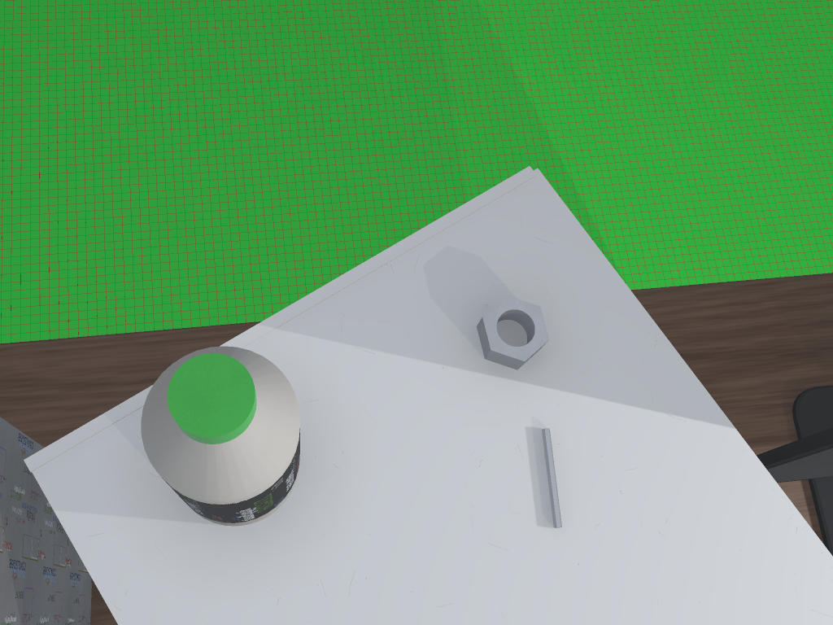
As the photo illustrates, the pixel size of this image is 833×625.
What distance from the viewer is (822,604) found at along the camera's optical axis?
0.464 metres

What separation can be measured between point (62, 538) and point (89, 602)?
0.102 metres

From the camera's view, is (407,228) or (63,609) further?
(407,228)

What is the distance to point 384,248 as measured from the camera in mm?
1732

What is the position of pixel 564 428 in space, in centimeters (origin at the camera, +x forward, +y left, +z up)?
(47.7, -7.8, -6.1)

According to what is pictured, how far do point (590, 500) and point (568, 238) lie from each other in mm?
146

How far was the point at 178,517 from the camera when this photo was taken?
1.438 ft

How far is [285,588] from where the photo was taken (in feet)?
1.424

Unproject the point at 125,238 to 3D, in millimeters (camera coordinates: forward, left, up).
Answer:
(1675, 537, 138)

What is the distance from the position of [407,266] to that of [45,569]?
0.985ft

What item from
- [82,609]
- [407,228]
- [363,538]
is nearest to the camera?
[363,538]

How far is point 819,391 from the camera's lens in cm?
80.9

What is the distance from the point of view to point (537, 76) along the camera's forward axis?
1.900 metres

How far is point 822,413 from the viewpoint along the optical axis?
0.803 m

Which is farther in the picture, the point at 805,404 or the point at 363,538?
the point at 805,404

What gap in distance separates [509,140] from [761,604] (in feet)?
4.822

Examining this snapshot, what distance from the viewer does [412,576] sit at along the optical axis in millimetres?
443

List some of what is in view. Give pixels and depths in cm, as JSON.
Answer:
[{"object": "bottle", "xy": [224, 434], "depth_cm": 31.1}]
